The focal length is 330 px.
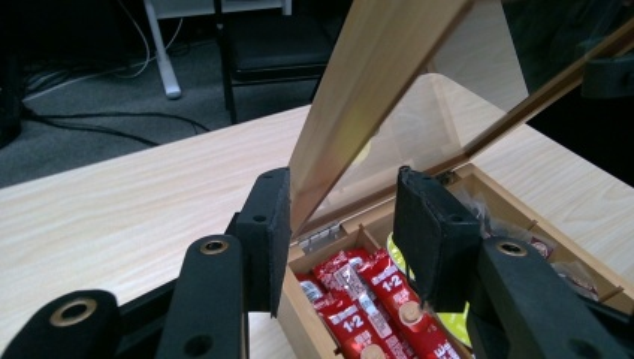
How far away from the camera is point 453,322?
0.210 m

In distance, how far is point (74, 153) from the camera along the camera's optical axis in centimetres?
128.5

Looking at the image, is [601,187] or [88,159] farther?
[88,159]

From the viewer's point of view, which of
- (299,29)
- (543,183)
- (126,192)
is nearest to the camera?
(126,192)

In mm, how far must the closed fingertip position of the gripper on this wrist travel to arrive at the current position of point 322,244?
143

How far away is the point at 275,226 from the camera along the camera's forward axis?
0.079 metres

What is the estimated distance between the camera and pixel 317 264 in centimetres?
25.2

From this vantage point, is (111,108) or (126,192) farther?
(111,108)

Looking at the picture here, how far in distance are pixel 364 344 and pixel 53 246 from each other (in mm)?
308

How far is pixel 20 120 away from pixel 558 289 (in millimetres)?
1910

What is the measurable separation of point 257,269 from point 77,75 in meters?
2.098

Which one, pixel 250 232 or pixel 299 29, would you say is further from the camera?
pixel 299 29

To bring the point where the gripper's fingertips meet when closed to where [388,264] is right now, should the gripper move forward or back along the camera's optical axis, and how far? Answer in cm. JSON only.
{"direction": "forward", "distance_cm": 12.3}

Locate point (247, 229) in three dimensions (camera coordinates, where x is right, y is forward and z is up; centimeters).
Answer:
(-1.6, 7.6, -1.2)

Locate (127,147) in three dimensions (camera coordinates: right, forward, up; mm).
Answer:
(-783, 1336, 134)

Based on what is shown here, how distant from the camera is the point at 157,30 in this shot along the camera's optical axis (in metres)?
1.670

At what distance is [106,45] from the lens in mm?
1486

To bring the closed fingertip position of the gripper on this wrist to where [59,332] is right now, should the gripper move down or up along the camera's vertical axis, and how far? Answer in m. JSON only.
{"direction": "down", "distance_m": 0.017}

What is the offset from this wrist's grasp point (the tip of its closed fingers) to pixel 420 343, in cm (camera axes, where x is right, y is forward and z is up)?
(5.6, 9.0, -9.6)

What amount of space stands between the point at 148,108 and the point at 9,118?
49.8 centimetres

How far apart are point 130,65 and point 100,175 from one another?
1.708m

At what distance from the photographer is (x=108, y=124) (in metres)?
1.426

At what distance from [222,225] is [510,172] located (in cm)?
37.7

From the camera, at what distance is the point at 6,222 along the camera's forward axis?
327 mm

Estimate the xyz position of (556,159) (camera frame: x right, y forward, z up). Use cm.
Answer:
(34.5, 46.3, 2.9)

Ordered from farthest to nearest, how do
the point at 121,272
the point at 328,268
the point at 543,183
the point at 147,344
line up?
the point at 543,183 → the point at 121,272 → the point at 328,268 → the point at 147,344

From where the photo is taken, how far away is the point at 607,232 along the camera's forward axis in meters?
0.373
